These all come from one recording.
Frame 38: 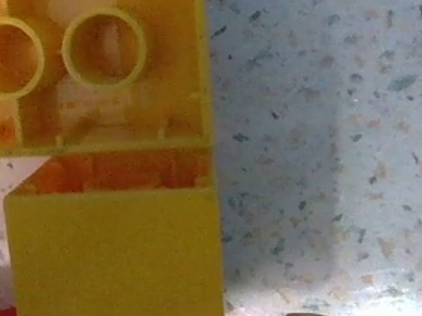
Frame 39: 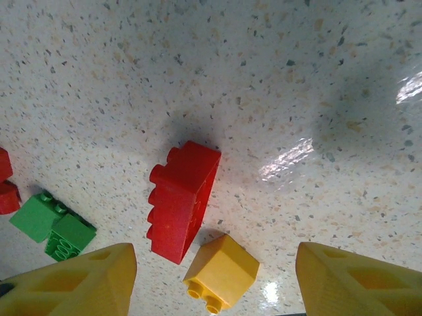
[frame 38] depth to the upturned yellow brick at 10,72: 10cm
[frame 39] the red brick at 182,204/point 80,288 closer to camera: point 80,288
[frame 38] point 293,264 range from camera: 12cm
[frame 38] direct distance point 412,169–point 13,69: 8cm
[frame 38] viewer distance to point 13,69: 10cm
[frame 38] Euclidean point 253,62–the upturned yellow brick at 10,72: 4cm
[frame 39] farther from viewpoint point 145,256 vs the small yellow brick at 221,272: point 145,256
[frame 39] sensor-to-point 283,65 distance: 10cm
